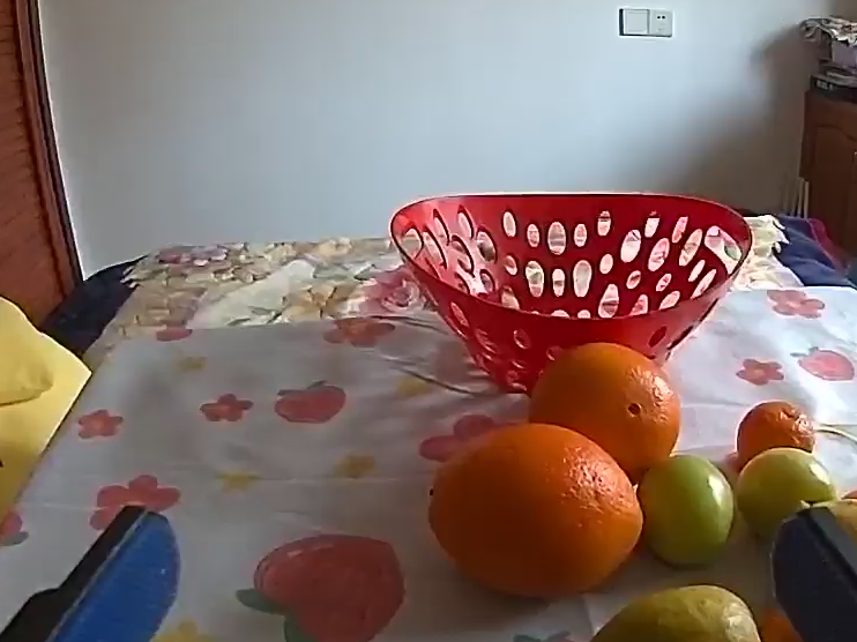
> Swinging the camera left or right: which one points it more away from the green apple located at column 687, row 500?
Left.
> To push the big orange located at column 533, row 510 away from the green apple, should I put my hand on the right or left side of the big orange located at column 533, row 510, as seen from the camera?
Right.
